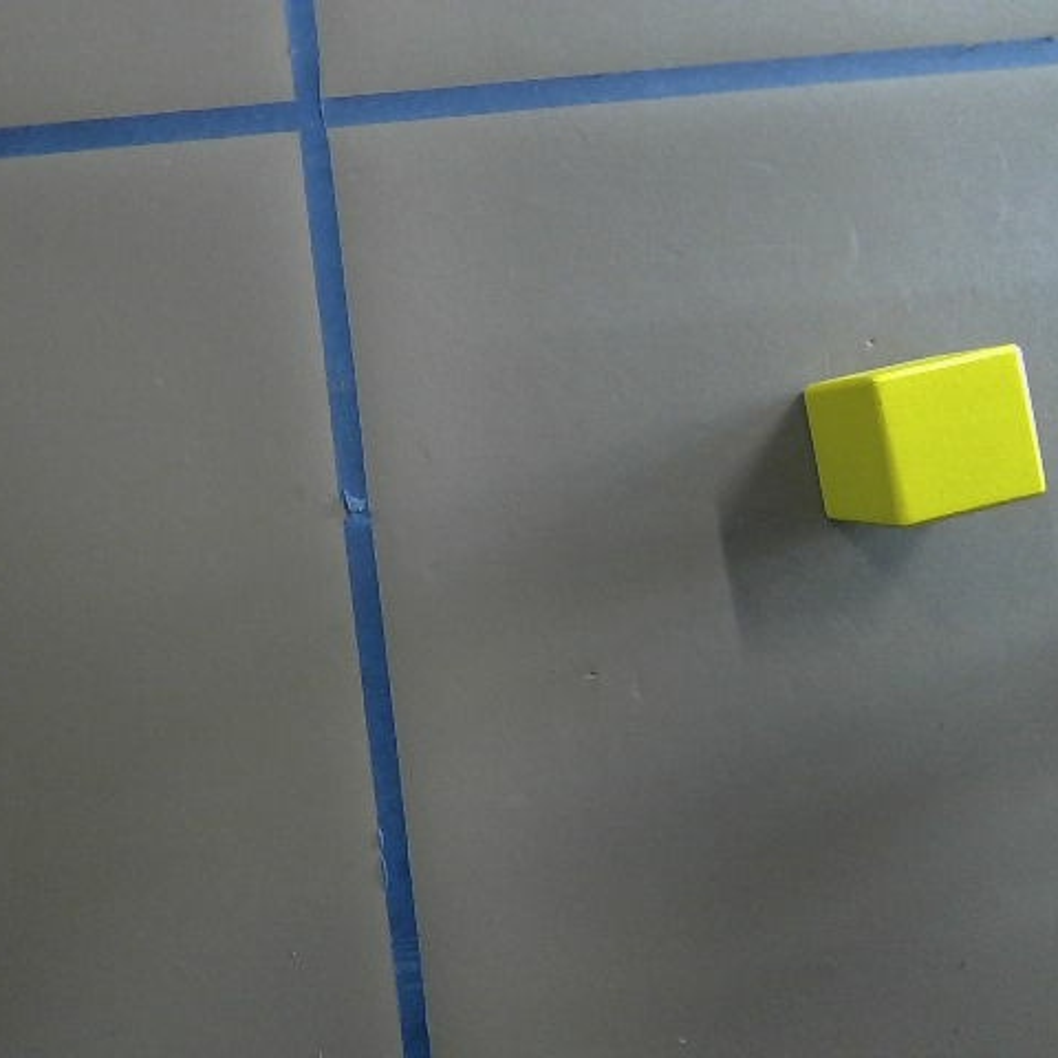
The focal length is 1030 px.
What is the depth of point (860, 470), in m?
0.335
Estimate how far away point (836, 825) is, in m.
0.375
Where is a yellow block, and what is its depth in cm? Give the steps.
Location: (929, 439)
Edge pixels: (910, 363), (939, 517)
Size in pixels = √((939 - 910)² + (517 - 363)²) = 157 px
Real size ≈ 4.9 cm
Depth = focal length · real size / size in pixels = 1030 · 4.9 / 157 = 32.1 cm
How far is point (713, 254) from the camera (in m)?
0.361
